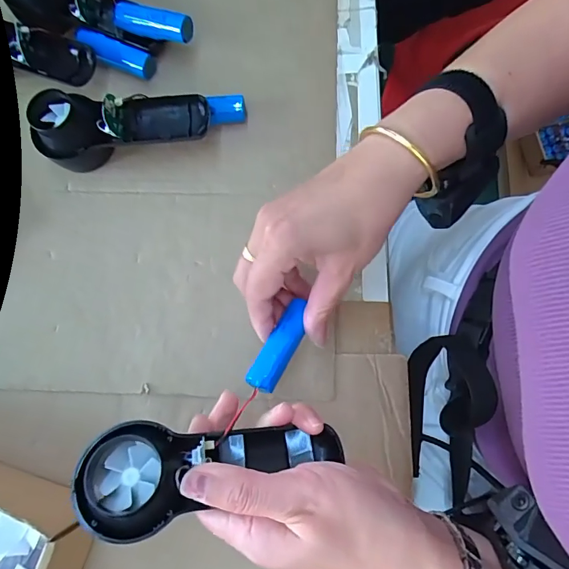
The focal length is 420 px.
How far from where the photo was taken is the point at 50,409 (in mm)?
339

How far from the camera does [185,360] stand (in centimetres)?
34.3

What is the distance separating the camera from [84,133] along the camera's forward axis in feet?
1.145

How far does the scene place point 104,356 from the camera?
34.6 cm

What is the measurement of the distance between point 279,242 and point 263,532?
15.9 centimetres

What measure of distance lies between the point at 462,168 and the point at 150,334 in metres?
0.275

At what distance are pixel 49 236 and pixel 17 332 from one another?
0.086 m

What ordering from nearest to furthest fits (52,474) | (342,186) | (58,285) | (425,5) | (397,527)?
(397,527), (342,186), (52,474), (58,285), (425,5)

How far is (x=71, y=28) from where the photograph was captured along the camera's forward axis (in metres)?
0.388

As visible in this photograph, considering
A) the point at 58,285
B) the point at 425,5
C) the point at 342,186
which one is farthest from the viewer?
the point at 425,5

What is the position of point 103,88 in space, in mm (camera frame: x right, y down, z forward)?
(-178, -193, 413)

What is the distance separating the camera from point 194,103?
35.9cm

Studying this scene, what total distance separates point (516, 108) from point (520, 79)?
0.018 m

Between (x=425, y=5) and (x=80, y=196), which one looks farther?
(x=425, y=5)

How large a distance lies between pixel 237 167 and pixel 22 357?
0.794 ft

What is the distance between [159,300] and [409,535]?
25.1cm

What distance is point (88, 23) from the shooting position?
38.2cm

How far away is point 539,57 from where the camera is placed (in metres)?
0.268

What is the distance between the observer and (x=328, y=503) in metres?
0.214

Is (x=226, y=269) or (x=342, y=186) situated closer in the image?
(x=342, y=186)

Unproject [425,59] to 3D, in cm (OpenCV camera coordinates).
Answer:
(25.9, -41.4, 77.1)

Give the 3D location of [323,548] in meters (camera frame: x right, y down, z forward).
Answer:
(0.019, 0.131, 0.207)

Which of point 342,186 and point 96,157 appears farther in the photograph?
point 96,157
